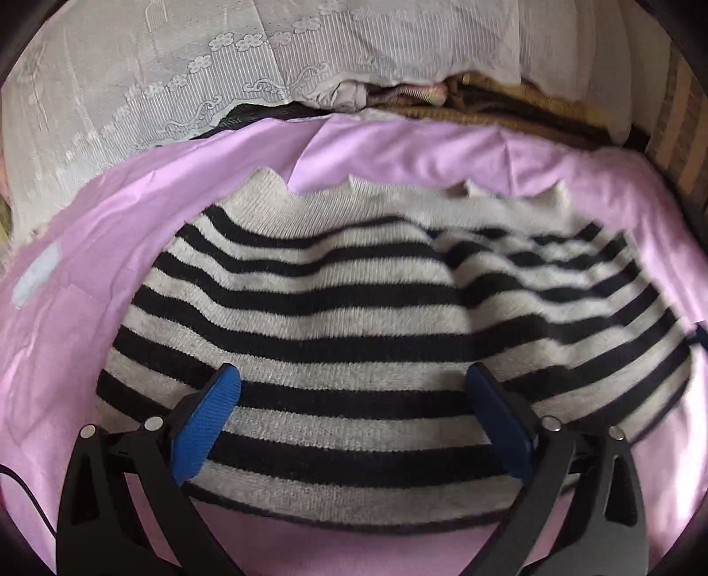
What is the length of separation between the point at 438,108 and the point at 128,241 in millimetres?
556

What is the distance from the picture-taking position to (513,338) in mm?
111

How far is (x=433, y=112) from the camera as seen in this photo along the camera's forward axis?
42.0cm

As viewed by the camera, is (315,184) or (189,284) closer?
(189,284)

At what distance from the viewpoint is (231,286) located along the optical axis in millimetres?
160

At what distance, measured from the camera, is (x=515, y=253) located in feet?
0.494

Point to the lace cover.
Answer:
(177, 89)

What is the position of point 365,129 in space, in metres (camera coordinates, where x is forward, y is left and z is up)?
(0.309, -0.016, 0.207)

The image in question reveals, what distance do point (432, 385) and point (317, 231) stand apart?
0.427ft

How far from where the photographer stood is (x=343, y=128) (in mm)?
312

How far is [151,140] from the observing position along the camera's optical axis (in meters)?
0.423

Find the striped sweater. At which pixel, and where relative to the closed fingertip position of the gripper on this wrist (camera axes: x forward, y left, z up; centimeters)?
(354, 301), offset (0.5, -0.1, 2.9)

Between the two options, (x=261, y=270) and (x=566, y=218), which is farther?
(x=566, y=218)

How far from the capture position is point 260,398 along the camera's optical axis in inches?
4.35

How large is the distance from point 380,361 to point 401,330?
1.9cm

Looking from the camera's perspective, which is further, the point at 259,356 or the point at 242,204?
the point at 242,204

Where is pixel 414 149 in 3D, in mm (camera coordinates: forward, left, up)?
(278, -71, 162)

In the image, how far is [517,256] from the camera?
0.487 ft

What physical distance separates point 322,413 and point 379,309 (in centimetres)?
5.7
